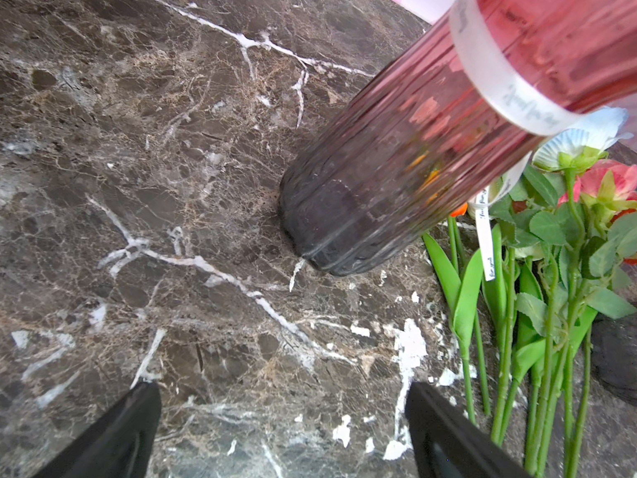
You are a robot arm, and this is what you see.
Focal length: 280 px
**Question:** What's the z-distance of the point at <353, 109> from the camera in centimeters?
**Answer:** 14.8 cm

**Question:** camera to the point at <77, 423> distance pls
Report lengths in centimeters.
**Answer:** 14.2 cm

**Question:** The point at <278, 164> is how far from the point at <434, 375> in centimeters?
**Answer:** 22.3 cm

